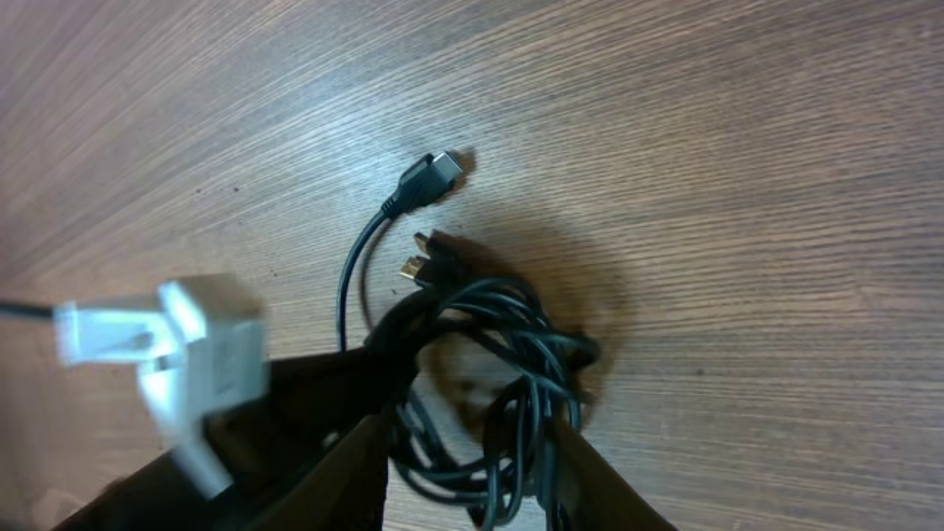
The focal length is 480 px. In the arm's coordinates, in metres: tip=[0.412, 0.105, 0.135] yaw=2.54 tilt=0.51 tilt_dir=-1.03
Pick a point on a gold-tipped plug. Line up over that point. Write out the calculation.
Gold-tipped plug: pixel (415, 264)
Where the gripper would land: (610, 278)
Error right in the picture ≈ -0.104 m
Error up in the picture ≈ -0.004 m
Picture right, in the arm's axes = (cos(yaw), sin(yaw)) = (cos(2.54), sin(2.54)) = (-0.824, 0.566)
Picture up, in the arm's axes = (-sin(yaw), cos(yaw)) = (-0.566, -0.824)
Move = error right · picture right + error up · picture up = -0.104 · (-0.824, 0.566) + (-0.004) · (-0.566, -0.824) = (0.088, -0.056) m
Goal = tip + move = (0.412, 0.105) + (0.088, -0.056) = (0.500, 0.049) m
Length of the move = √(0.088² + (-0.056)²) = 0.104 m
Lined up before moving (within 0.02 m)? 0.104 ≥ 0.02, so no
